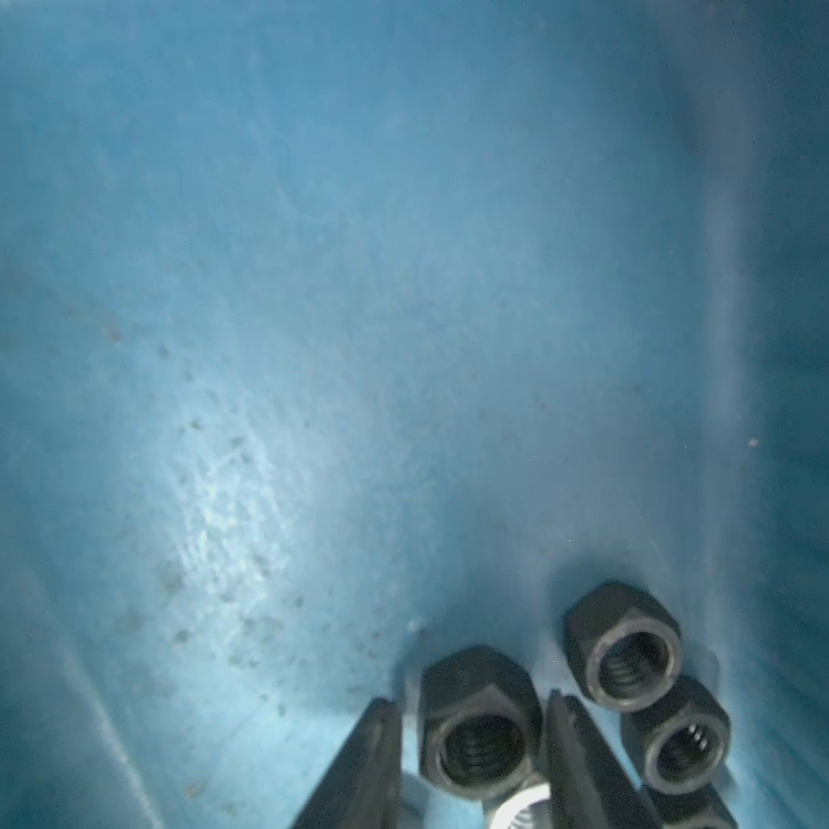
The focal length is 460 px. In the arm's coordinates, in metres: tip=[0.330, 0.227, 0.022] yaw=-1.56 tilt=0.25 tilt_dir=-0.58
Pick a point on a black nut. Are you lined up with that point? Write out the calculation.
Black nut: pixel (478, 725)
Where the gripper would land: (479, 707)
Gap right in the picture ≈ 0.000 m
Gap up in the picture ≈ -0.005 m
Picture right, in the arm's axes = (cos(yaw), sin(yaw)) = (cos(-1.56), sin(-1.56)) = (0.011, -1.000)
Picture up, in the arm's axes = (-sin(yaw), cos(yaw)) = (1.000, 0.011)
Move = gap right × picture right + gap up × picture up = 0.000 × (0.011, -1.000) + (-0.005) × (1.000, 0.011) = (-0.005, 0.000) m
Target = tip + move = (0.330, 0.227) + (-0.005, 0.000) = (0.325, 0.227) m
Length of the move = √((-0.005)² + 0.000²) = 0.005 m
Lined up (within 0.02 m)? 0.005 < 0.02, so yes
